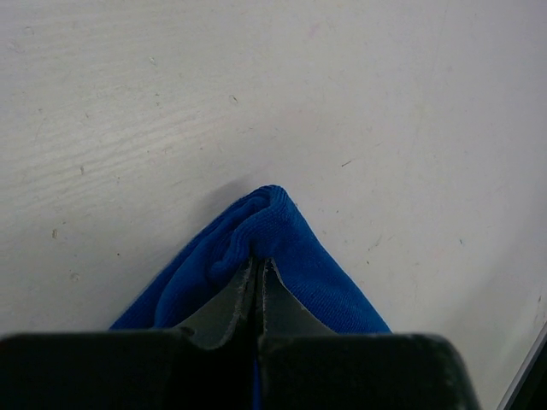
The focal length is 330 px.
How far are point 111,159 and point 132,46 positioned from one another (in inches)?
2.02

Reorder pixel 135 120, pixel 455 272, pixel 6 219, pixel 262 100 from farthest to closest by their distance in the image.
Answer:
pixel 455 272, pixel 262 100, pixel 135 120, pixel 6 219

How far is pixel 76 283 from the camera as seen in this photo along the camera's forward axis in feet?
0.43

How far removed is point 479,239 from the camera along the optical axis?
0.29 m

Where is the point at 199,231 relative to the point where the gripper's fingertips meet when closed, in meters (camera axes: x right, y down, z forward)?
(-0.030, -0.013, 0.011)

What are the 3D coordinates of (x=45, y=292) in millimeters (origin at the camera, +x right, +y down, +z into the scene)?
(-89, 32, 126)

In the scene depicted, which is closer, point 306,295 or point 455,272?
point 306,295

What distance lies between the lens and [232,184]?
0.17 m

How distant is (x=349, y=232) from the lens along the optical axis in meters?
0.21

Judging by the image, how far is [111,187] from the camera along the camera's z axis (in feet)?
0.46

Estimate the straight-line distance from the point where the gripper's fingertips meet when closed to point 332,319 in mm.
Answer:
43

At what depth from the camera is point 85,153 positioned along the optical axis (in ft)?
0.44

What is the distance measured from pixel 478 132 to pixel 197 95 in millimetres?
262

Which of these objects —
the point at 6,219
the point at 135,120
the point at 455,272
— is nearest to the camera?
the point at 6,219

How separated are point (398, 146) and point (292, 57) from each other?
0.332ft

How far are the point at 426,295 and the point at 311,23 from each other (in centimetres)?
20.7

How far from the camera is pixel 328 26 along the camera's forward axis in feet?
0.68

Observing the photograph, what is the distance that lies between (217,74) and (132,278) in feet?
0.35

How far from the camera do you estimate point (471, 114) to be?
0.968 feet

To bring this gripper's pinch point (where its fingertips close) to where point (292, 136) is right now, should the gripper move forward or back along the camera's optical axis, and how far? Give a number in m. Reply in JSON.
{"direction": "forward", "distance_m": 0.042}

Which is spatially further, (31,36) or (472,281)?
(472,281)

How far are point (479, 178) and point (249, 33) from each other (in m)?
0.24

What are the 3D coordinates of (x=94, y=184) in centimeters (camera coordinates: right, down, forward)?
(-7.6, -1.0, 13.6)

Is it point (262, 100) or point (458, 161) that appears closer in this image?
point (262, 100)

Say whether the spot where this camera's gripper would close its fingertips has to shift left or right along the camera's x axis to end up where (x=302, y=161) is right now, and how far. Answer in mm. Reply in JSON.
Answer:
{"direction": "right", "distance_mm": 22}

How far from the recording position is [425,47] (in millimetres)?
261

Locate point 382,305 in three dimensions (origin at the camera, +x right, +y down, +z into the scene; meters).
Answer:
(0.070, 0.066, 0.225)
